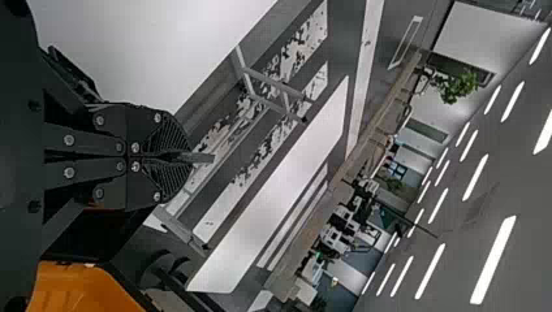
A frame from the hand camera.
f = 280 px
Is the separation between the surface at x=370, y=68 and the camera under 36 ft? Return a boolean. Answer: true
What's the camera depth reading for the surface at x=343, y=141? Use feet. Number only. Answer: 18.2
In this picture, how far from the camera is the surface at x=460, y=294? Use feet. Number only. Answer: 12.8
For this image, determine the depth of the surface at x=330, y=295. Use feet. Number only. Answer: 38.3
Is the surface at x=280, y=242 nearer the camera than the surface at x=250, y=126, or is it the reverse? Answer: surface at x=250, y=126
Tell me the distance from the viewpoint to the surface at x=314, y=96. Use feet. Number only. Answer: 10.2
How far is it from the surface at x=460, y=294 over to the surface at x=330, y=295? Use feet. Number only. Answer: 28.6
